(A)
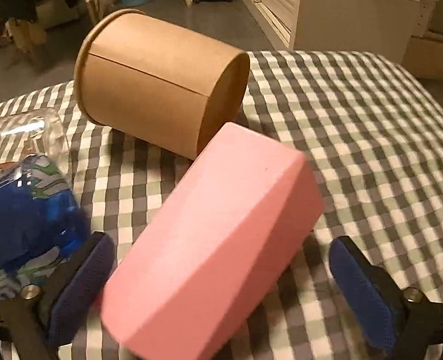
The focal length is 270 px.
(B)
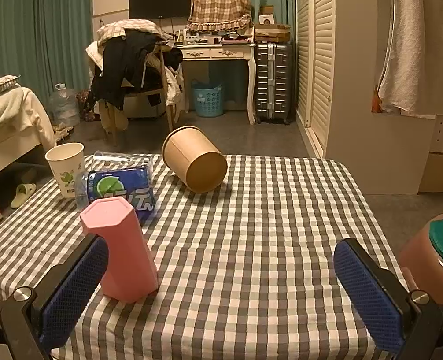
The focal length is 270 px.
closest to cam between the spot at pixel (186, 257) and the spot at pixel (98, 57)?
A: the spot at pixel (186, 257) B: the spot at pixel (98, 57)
A
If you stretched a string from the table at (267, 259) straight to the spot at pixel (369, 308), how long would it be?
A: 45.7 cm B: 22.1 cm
B
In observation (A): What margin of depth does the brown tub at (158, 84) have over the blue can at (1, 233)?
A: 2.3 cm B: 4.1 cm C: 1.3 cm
B
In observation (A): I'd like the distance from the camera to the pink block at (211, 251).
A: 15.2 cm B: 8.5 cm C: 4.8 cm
B
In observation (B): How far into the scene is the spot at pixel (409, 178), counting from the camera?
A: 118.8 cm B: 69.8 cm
A
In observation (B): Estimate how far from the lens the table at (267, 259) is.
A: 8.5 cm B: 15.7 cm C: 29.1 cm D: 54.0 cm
C
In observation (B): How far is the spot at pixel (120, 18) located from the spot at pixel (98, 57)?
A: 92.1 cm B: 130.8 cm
B
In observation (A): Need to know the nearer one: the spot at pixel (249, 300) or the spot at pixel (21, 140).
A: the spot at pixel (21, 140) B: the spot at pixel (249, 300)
B
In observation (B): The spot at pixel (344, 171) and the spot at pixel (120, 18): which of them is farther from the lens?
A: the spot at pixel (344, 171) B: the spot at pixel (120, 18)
B
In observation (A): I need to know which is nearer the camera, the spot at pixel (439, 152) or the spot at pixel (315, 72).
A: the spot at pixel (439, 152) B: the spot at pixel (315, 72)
A
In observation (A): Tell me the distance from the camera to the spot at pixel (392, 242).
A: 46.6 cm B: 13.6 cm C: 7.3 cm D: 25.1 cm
B
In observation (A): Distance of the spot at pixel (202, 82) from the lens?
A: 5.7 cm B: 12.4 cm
B
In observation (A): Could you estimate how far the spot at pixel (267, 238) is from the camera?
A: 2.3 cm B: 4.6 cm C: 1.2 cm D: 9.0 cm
D
